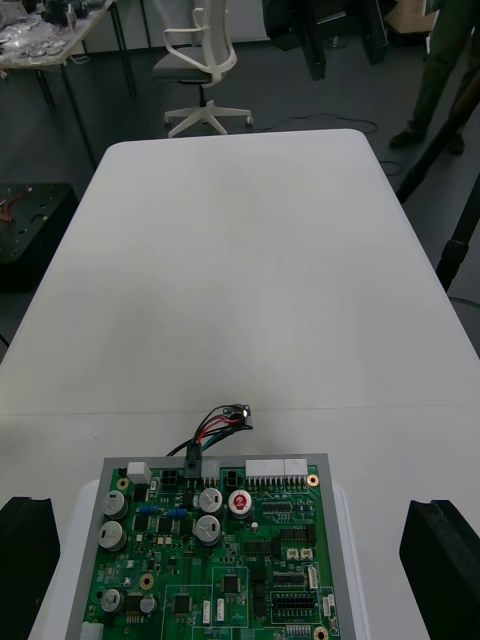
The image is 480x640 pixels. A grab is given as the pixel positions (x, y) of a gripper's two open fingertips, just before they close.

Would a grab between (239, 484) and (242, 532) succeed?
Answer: Yes

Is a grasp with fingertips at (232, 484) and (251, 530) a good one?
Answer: Yes

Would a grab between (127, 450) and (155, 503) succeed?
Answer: Yes

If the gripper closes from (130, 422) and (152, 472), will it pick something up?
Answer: No

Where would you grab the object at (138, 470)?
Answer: [[139, 495], [144, 455]]

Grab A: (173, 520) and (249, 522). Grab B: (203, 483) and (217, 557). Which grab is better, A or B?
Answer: B

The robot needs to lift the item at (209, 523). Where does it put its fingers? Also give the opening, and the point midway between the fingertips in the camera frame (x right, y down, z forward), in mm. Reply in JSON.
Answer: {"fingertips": [[208, 584], [213, 463]], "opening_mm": 85, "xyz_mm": [-18, 151, 298]}

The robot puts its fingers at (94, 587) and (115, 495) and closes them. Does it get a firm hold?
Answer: No

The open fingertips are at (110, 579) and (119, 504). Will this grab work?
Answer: No

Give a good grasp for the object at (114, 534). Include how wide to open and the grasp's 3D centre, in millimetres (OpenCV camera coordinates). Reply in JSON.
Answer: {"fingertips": [[94, 536], [135, 541]], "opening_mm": 33, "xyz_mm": [-90, 164, 294]}

